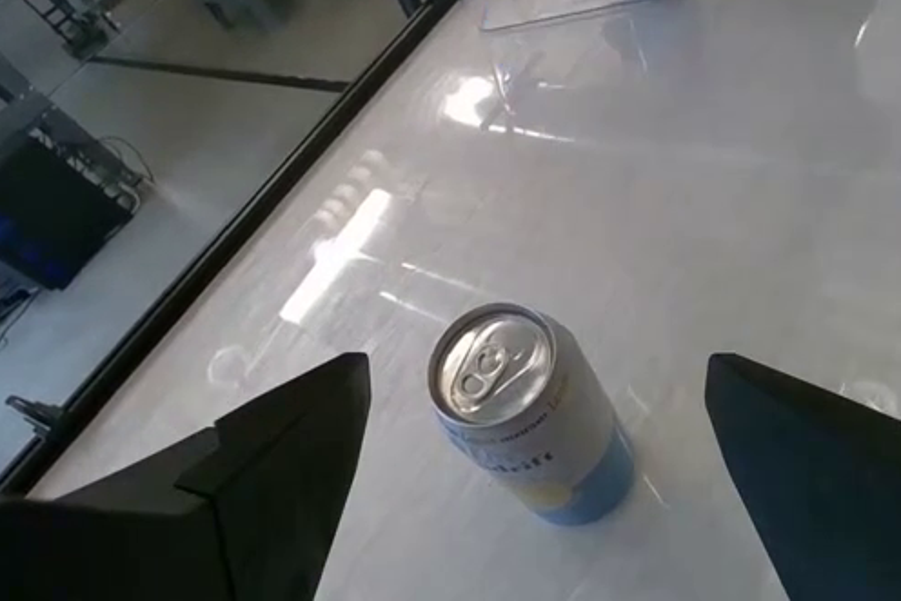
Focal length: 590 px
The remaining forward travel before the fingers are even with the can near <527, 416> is 3.4 in.
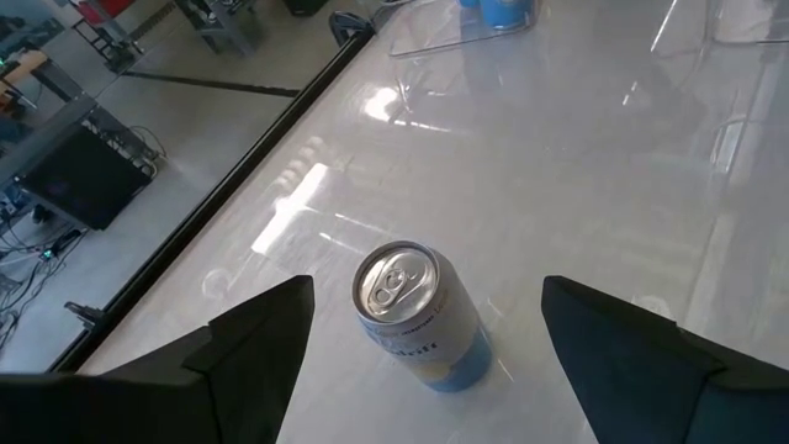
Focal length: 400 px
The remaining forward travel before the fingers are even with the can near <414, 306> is 3.6 in.
